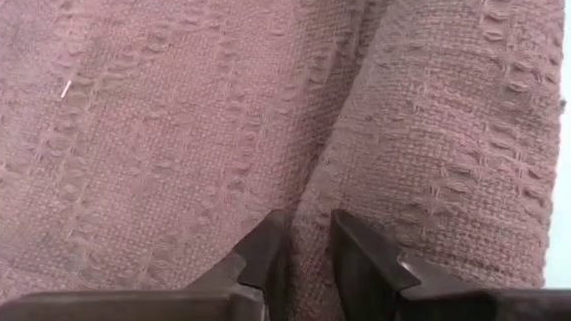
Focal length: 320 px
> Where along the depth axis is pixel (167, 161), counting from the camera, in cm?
13.7
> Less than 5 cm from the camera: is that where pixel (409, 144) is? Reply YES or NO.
NO
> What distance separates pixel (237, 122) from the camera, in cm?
14.1
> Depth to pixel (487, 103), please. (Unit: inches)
4.1
